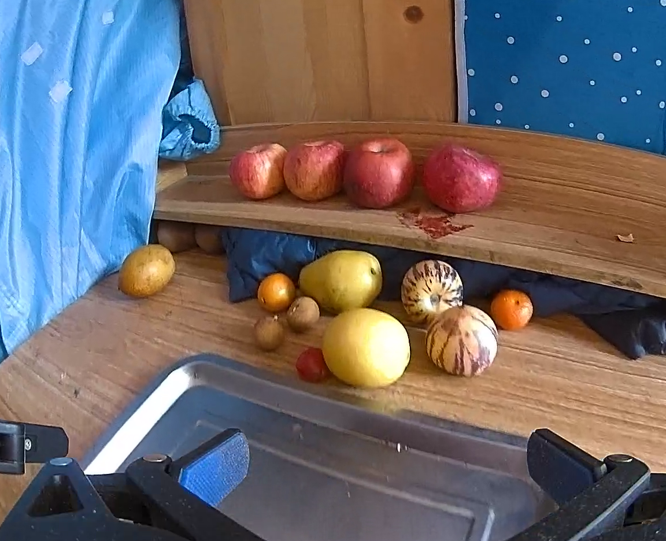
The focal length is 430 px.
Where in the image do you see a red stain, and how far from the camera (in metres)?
[432, 222], 0.358 metres

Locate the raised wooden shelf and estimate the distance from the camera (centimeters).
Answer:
[614,231], 30.8 centimeters

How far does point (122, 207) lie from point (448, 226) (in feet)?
1.286

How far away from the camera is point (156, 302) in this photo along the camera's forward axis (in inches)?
17.33

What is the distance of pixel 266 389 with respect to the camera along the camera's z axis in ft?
0.957

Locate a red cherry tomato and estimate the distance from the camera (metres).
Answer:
[312,364], 0.305 metres

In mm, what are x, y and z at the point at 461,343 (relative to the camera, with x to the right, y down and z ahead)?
(84, 47, 272)

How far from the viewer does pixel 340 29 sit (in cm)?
40.4

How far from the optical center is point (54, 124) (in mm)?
403

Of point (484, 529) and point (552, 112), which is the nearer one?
point (484, 529)

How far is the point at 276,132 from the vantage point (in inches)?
19.26

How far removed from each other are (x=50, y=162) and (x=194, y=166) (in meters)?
0.214

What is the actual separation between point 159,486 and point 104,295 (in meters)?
0.468

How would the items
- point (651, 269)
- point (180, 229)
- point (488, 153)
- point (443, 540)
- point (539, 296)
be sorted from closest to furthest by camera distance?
1. point (443, 540)
2. point (651, 269)
3. point (539, 296)
4. point (488, 153)
5. point (180, 229)

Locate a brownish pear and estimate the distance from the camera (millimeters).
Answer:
[146,271], 430 millimeters

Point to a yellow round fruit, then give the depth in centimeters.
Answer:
(366, 347), 27.3 centimeters

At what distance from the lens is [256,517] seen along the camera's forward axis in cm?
21.5

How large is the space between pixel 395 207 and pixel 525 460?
250mm

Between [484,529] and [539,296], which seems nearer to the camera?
[484,529]

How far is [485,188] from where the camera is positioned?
336 mm

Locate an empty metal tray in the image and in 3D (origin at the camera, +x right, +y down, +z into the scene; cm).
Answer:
(198, 387), at (-10.5, 8.7, 31.4)

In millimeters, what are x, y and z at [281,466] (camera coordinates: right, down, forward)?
(-34, 118, 245)

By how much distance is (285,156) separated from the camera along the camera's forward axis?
425 millimetres
